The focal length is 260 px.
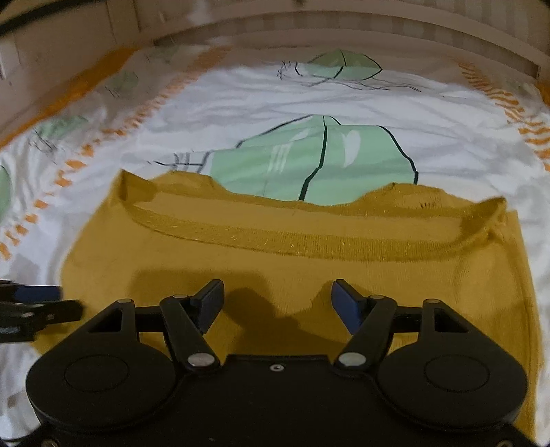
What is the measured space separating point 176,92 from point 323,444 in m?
0.672

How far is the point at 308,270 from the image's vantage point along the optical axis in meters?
0.170

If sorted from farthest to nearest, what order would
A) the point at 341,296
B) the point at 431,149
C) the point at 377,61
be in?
the point at 377,61, the point at 431,149, the point at 341,296

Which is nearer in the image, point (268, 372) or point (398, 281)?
point (268, 372)

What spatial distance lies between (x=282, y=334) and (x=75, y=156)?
20.08 inches

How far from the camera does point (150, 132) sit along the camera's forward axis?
36.2 cm

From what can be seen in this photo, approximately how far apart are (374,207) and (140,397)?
0.207 meters

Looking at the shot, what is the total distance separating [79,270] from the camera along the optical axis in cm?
18.9

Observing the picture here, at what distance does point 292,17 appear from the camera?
2.312 ft

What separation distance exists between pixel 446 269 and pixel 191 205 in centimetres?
22.5

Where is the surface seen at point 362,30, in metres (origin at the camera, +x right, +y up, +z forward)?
(0.295, 0.683, 0.665)

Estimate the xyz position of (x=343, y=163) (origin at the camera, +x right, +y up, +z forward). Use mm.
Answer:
(69, 67, 257)

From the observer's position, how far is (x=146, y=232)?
0.216 m

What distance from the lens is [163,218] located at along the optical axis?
0.219 meters

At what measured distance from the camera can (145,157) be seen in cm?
32.1

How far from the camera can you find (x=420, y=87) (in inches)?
16.86

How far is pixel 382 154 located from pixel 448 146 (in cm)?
9.5

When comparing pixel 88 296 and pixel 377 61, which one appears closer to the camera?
pixel 88 296

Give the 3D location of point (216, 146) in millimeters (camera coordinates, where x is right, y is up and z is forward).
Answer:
(-78, 102, 309)

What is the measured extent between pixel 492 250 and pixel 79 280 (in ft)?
1.148

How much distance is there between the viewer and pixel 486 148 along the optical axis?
10.12 inches

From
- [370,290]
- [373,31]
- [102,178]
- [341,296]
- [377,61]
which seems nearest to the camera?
[341,296]

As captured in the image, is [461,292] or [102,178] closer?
[461,292]
